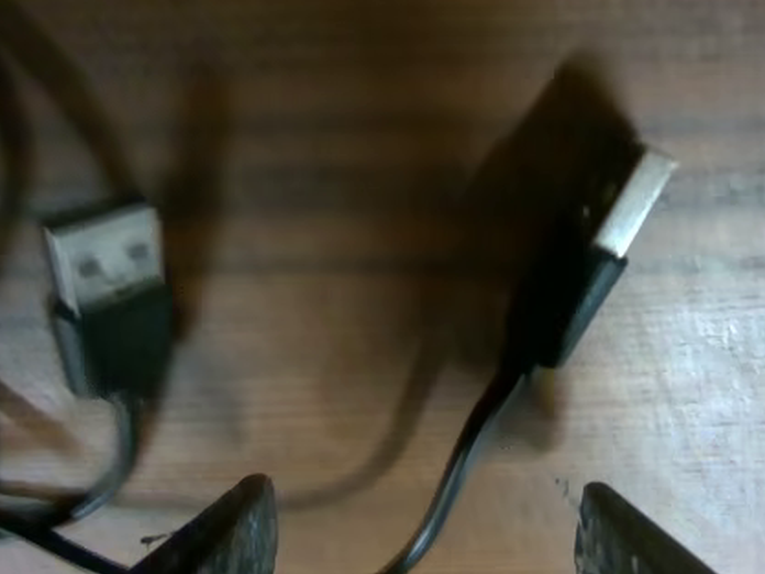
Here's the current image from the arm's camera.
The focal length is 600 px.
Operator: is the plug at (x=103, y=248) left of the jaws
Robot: yes
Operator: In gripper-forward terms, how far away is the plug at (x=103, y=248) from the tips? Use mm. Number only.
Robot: 6
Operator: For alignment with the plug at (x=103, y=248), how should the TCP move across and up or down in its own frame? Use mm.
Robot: left by 46 and up by 42
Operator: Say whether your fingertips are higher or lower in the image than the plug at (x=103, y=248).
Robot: lower
